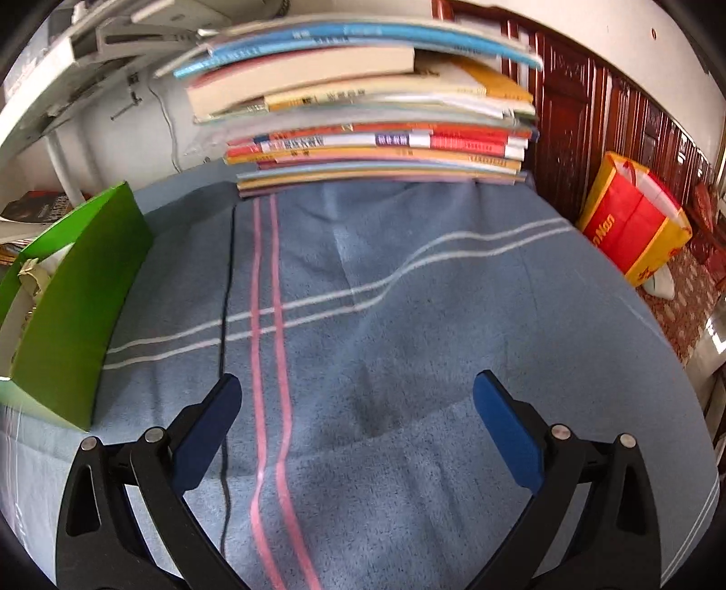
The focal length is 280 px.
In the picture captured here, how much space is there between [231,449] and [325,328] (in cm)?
8.0

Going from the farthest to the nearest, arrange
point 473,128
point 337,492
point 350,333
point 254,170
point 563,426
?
1. point 254,170
2. point 473,128
3. point 350,333
4. point 337,492
5. point 563,426

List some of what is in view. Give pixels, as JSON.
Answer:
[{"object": "box", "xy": [77, 318]}, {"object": "black cable", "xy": [223, 318]}]

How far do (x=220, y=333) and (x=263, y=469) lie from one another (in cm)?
8.4

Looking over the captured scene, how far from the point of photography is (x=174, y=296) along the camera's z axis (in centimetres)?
17.0

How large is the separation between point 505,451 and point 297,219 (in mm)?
199

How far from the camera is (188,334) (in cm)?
15.0

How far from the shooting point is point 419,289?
0.153 metres

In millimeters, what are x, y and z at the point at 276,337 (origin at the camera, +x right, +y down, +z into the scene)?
(-45, 23, 146)

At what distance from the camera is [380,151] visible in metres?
0.225

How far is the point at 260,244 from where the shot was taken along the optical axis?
19.4 cm

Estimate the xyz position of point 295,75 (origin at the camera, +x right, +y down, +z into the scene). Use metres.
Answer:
(-0.044, -0.153, 0.147)

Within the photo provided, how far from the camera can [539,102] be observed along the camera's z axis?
0.361 meters

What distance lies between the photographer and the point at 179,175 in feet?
1.211

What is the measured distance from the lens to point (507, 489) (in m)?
0.087

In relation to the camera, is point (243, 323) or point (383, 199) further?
point (383, 199)

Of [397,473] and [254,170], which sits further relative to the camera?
[254,170]

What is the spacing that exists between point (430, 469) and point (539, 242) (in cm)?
17.9
